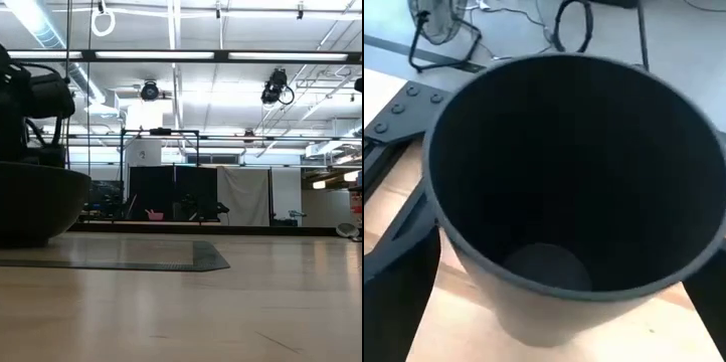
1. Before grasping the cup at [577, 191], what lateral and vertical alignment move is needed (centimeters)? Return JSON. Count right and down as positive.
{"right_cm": 1.1, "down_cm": -0.2}
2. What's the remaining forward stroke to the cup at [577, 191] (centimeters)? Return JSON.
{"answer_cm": 4.1}
